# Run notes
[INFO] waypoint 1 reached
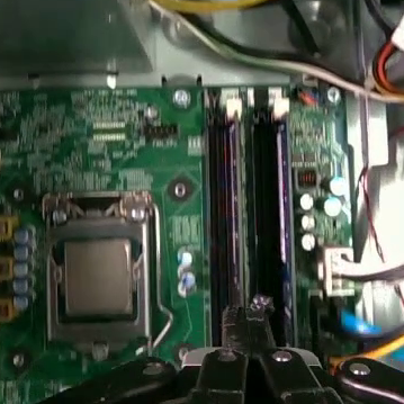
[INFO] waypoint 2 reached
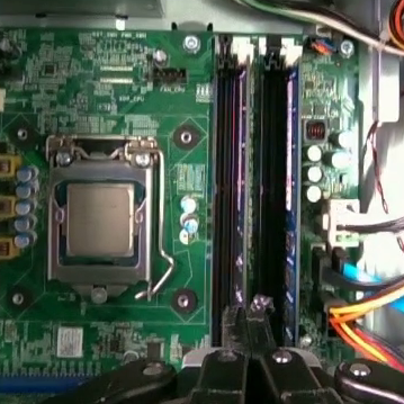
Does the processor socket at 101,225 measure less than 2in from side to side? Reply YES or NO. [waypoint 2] YES
